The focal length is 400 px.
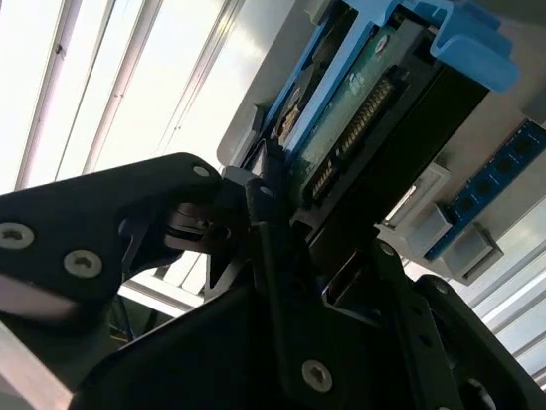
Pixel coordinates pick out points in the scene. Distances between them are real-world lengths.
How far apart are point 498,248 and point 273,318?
0.831ft

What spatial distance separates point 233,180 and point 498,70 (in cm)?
7.4

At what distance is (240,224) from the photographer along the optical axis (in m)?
0.111

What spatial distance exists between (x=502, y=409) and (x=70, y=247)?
0.098 m

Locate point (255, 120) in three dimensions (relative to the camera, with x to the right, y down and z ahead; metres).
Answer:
(-0.011, -0.051, 0.241)

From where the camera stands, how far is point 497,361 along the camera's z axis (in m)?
0.095

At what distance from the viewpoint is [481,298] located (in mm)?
328

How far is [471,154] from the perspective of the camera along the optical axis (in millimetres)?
252

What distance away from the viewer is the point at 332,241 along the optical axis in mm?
114

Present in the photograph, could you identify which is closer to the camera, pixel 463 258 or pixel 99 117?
pixel 99 117

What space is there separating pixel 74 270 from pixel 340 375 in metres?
0.049

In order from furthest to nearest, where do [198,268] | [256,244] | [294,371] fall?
[198,268] > [256,244] > [294,371]

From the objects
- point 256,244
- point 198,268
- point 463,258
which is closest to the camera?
point 256,244

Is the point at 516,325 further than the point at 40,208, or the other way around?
the point at 516,325

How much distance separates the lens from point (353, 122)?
113 mm

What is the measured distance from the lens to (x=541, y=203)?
0.276 metres

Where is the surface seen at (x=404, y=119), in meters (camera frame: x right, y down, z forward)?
(0.032, -0.021, 0.096)

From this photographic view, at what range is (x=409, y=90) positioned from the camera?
9.7 cm

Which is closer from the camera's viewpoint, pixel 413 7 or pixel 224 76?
pixel 413 7

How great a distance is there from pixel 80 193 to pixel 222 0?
0.179 m

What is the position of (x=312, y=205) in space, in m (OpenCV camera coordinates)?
(0.012, 0.000, 0.117)

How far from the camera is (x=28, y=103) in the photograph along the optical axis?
0.258 m

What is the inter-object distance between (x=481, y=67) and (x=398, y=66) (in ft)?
0.070
